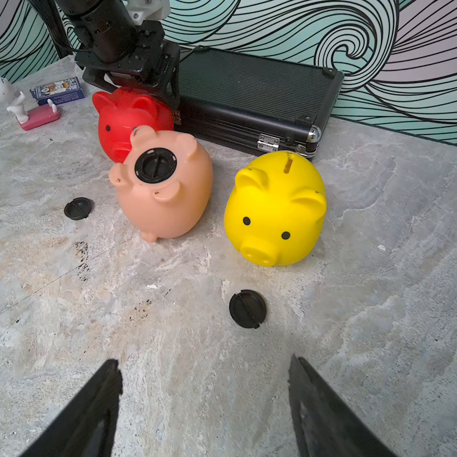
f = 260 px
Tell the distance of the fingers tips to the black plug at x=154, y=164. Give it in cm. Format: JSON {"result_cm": 21.0}
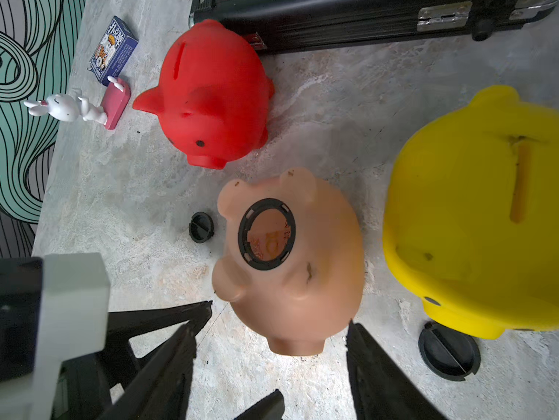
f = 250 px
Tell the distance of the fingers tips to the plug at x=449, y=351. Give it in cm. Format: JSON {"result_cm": 17.2}
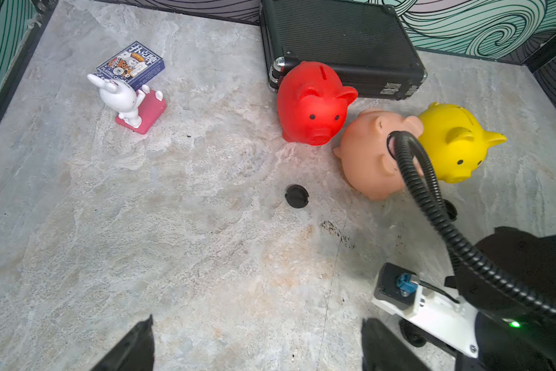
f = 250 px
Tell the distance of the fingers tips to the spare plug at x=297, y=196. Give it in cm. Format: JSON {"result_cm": 28.8}
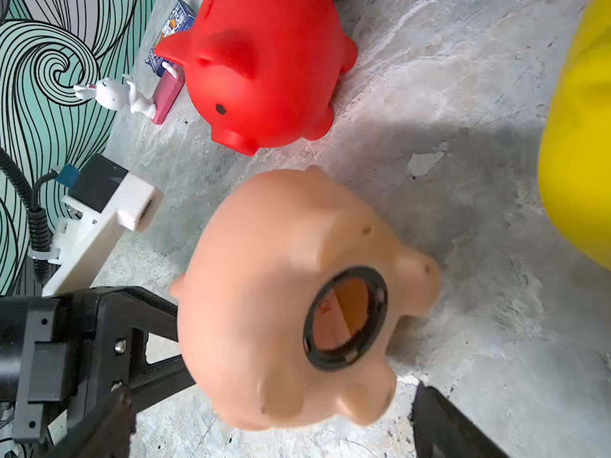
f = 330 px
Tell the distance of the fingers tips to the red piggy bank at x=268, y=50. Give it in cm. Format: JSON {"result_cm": 17.1}
